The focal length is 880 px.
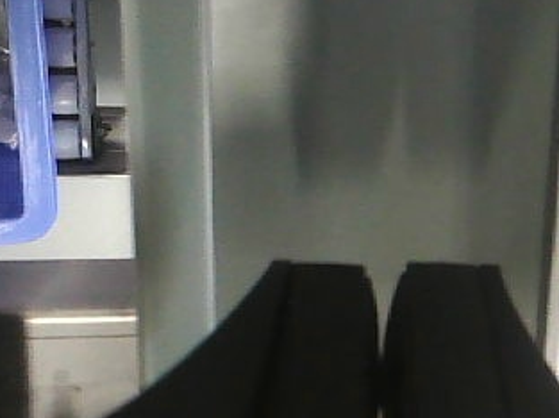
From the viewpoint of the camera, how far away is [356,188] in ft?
0.50

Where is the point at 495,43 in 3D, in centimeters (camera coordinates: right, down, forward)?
(3.6, -2.8, 14.6)

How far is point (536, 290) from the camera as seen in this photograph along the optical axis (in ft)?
0.53

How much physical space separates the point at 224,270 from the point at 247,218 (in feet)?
0.04

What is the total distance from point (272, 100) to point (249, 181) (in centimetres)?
1.5

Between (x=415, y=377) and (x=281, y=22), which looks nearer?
(x=415, y=377)

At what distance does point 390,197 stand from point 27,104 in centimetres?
39.6

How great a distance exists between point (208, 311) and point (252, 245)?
1.5cm

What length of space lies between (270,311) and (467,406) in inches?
1.04

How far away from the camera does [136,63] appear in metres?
0.15

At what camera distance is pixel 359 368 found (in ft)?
0.31

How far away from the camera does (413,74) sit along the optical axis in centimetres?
14.7

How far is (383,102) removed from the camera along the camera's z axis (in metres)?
0.15

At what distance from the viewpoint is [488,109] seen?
0.15 metres

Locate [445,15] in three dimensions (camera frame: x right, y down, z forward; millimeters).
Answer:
(27, -32, 144)

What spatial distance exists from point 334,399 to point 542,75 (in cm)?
8.3

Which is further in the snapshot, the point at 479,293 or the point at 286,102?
the point at 286,102

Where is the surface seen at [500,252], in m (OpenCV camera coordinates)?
(0.040, 0.008, 0.159)

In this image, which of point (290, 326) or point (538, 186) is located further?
point (538, 186)

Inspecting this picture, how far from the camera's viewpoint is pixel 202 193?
15.5 centimetres

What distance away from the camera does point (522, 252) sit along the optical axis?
0.16m
